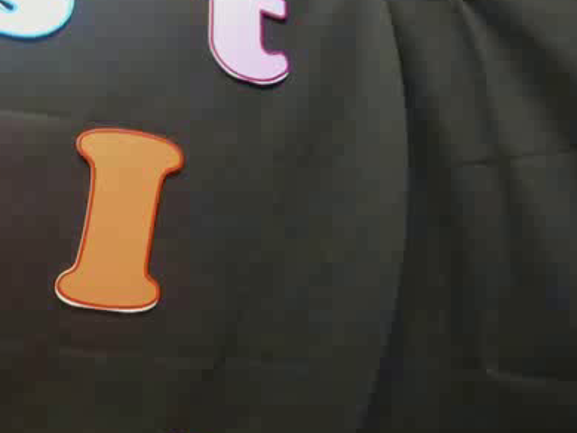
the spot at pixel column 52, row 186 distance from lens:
62.2 cm
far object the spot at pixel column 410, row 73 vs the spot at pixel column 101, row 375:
the spot at pixel column 410, row 73
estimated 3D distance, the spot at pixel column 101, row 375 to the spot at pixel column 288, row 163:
49.7 cm
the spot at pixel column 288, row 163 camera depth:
82.4 cm
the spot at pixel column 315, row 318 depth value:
84.3 cm
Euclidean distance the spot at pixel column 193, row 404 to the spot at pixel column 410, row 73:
84.5 cm
